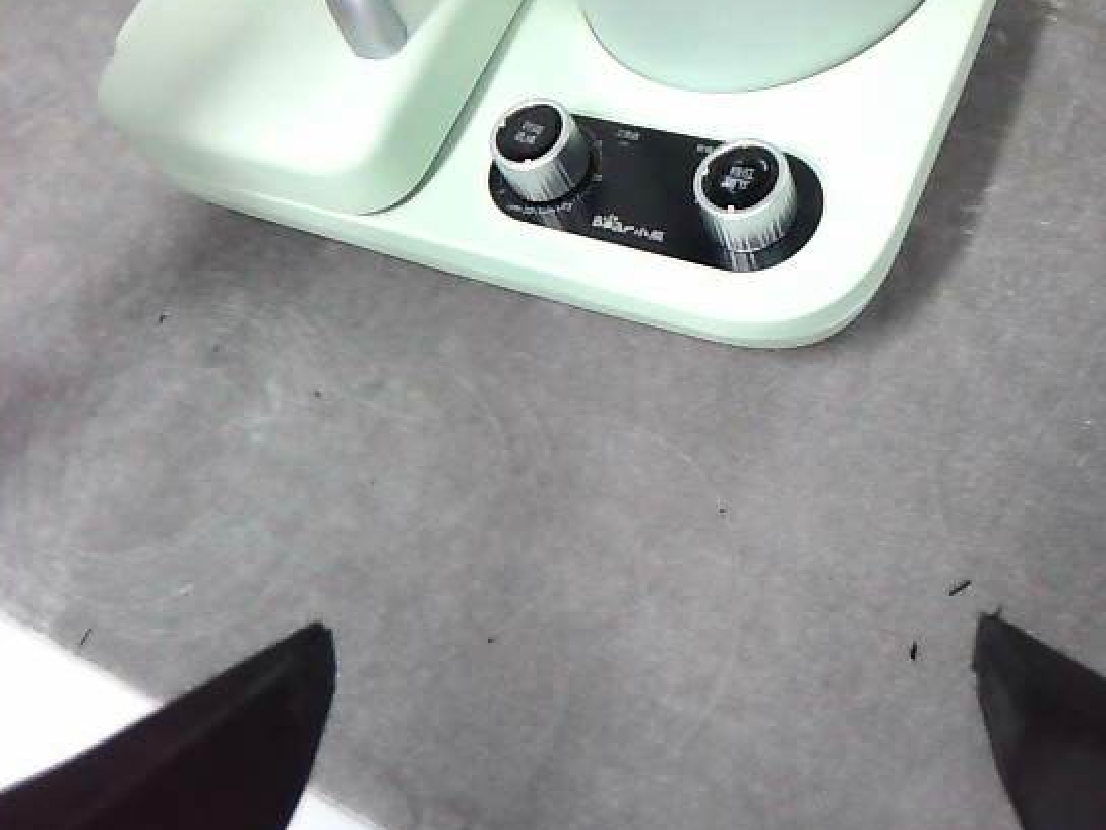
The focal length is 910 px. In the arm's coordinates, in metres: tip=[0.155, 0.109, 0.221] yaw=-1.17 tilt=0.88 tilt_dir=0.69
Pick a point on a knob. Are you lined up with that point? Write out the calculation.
Knob: at (745, 190)
Spot straight below the gripper: (853, 789)
Gap right in the picture ≈ -0.008 m
Gap up in the picture ≈ 0.181 m
Picture right, in the arm's axes = (cos(yaw), sin(yaw)) = (cos(-1.17), sin(-1.17)) = (0.390, -0.921)
Picture up, in the arm's axes = (-sin(yaw), cos(yaw)) = (0.921, 0.390)
Move = gap right × picture right + gap up × picture up = -0.008 × (0.390, -0.921) + 0.181 × (0.921, 0.390) = (0.164, 0.078) m
Target = tip + move = (0.155, 0.109) + (0.164, 0.078) = (0.319, 0.187) m
Length of the move = √(0.164² + 0.078²) = 0.182 m
Lined up (within 0.02 m)? 0.182 ≥ 0.02, so no
